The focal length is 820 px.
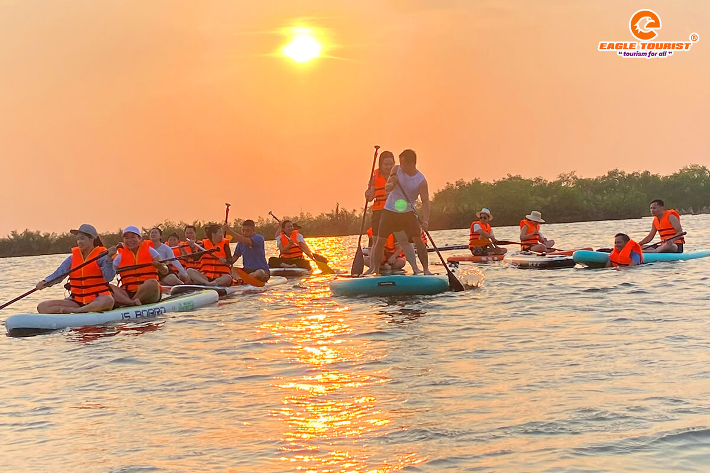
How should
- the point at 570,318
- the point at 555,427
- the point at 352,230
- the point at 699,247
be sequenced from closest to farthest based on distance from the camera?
1. the point at 555,427
2. the point at 570,318
3. the point at 699,247
4. the point at 352,230

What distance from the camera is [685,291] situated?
11297mm

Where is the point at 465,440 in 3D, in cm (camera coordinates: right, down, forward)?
(63, 116, 466)

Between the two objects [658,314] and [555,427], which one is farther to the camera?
[658,314]

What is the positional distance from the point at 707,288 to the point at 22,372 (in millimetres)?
8903

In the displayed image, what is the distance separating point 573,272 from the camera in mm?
15461

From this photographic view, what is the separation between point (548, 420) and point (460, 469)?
94 cm

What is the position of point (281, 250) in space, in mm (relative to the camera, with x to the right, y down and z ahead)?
(-1657, 326, 18516)

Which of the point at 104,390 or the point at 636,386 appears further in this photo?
the point at 104,390

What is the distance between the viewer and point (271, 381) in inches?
257

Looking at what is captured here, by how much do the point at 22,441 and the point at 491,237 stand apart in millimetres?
15704

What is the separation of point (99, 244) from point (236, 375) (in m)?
4.96

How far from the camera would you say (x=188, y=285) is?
44.4 ft

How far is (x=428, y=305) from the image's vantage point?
10.7 meters

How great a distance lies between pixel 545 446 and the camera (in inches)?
175

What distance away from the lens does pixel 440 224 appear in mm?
57844

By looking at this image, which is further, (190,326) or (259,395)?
(190,326)

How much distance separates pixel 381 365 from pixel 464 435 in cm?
217

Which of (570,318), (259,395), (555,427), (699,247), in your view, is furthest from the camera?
(699,247)

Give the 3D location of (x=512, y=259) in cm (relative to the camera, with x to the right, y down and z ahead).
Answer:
(340, 49, 1783)

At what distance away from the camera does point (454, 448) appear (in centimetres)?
454

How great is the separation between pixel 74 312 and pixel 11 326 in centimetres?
79

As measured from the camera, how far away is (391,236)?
15375 mm
